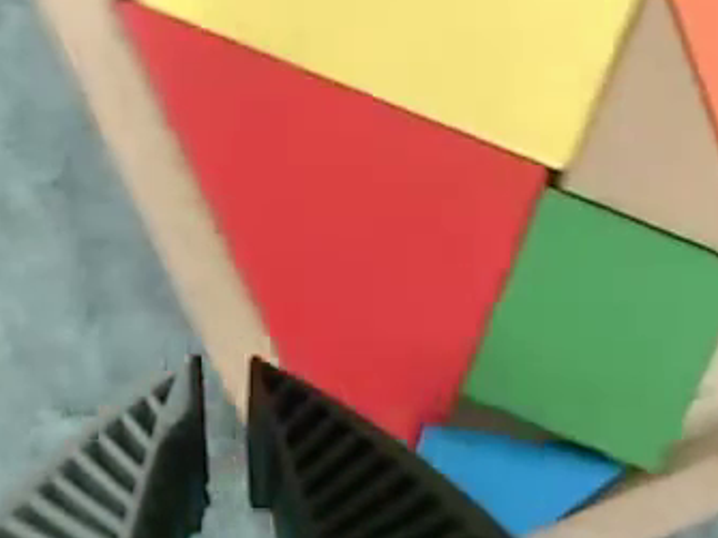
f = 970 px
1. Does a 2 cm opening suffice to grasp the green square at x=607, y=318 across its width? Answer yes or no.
no
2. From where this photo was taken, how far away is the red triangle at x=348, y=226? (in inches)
The red triangle at x=348, y=226 is at a depth of 5.6 in.
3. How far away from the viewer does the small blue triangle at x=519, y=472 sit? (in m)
From the viewpoint of this photo, the small blue triangle at x=519, y=472 is 0.153 m away.
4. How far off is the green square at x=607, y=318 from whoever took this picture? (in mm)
From where the picture was taken, the green square at x=607, y=318 is about 146 mm away.
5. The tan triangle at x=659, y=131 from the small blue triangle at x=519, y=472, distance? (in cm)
The distance of the tan triangle at x=659, y=131 from the small blue triangle at x=519, y=472 is about 5.6 cm.
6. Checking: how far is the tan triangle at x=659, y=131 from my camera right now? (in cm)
Relative to the camera, the tan triangle at x=659, y=131 sits at a depth of 14.3 cm.
